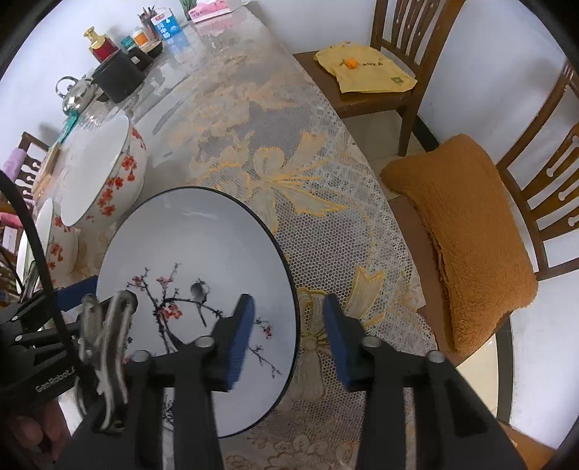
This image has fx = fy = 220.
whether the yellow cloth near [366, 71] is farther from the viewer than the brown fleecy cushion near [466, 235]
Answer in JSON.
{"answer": true}
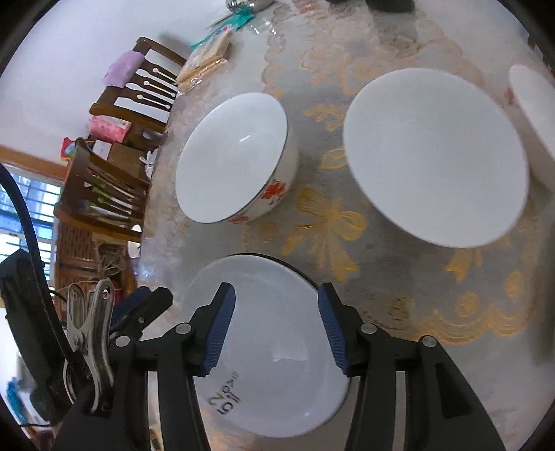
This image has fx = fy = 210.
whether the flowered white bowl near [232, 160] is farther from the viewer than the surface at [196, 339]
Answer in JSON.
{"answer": true}
